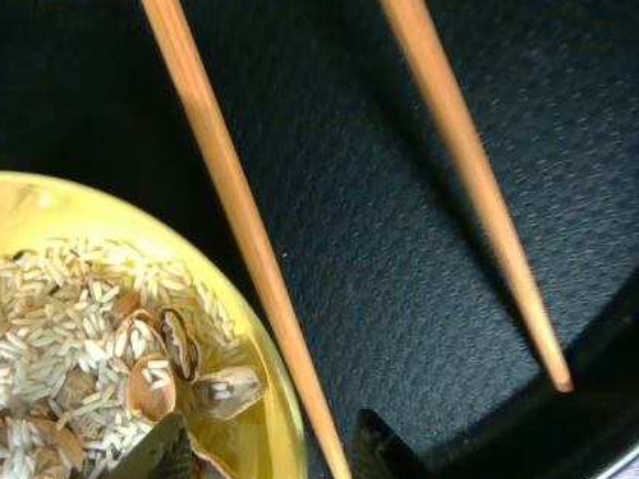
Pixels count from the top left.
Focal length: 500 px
Determine whether the round black tray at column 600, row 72 is within 20 cm of the end-effector fingertips.
Answer:
yes
How far ahead of the fingertips is the wooden chopstick at column 431, row 76, measured along the gripper's pointing direction?
Answer:
6.9 cm
Which way must you shift to be aligned with the wooden chopstick at column 431, row 76: left or right?
Answer:
right
How much do I need to move up or down, in my own frame, to center the gripper on the wooden chopstick at column 431, row 76?
Answer:
up 5.9 cm
